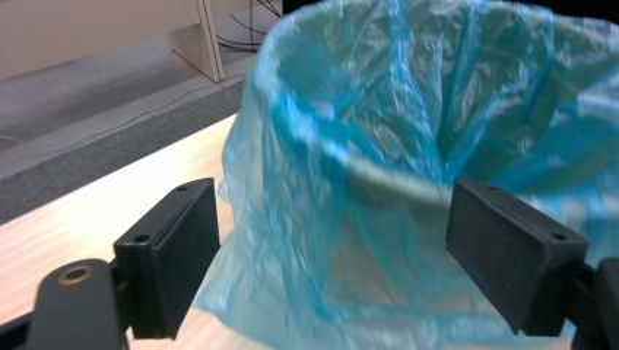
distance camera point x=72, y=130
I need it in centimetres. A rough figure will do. 144 cm.
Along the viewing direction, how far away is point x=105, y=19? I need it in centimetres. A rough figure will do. 124 cm.
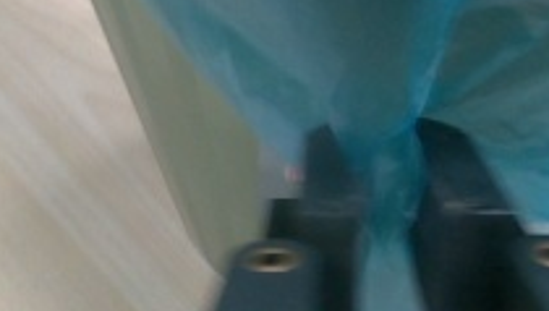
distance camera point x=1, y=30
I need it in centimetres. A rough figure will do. 35 cm.
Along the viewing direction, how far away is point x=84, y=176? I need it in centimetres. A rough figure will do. 29 cm.
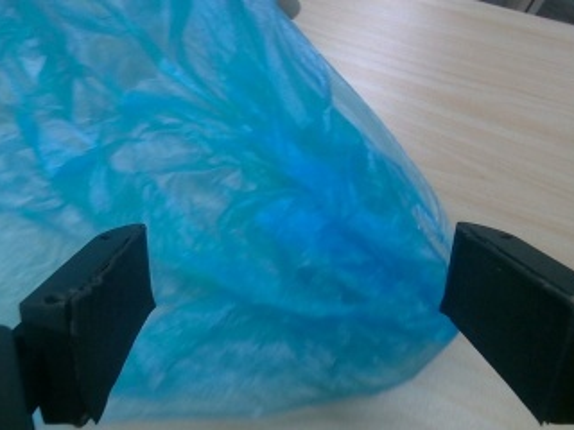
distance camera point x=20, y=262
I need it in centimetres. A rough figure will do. 16 cm.
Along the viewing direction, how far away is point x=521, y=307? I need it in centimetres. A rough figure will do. 8 cm.
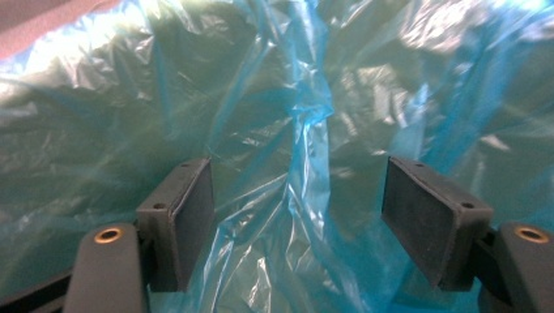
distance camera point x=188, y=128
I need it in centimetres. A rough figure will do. 18 cm.
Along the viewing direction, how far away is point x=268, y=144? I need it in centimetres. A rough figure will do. 18 cm.
